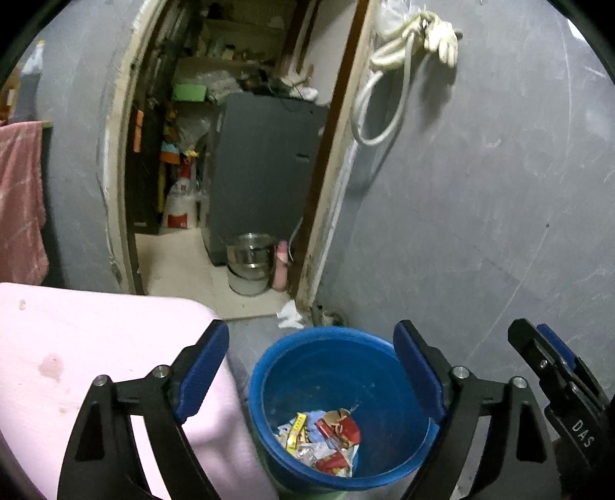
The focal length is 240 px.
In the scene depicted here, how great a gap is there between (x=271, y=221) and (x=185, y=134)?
1.044 m

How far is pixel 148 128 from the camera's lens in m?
0.944

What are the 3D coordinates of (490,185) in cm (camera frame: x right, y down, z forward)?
(42.1, -17.1, 40.9)

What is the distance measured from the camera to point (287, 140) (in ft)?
3.200

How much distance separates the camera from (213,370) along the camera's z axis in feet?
0.289

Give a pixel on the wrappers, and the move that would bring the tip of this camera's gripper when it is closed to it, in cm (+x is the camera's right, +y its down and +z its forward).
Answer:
(324, 442), offset (3.2, 33.5, 24.0)

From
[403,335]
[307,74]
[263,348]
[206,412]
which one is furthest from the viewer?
[307,74]

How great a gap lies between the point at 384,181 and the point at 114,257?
90.8 cm

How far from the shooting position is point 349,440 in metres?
0.375

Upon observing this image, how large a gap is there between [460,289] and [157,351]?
2.014ft

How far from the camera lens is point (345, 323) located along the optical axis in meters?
0.932

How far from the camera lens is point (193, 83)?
1174mm

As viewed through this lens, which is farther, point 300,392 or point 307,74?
point 307,74

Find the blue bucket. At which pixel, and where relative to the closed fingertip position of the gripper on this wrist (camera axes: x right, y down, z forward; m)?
(269, 369), offset (-0.053, 0.113, 0.159)

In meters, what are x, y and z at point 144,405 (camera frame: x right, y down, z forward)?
(-0.052, 0.046, 0.050)

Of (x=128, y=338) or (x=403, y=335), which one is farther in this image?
(x=128, y=338)

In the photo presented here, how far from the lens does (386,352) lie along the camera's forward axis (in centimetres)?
35.9

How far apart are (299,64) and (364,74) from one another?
1.178 metres

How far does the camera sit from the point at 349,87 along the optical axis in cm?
62.1
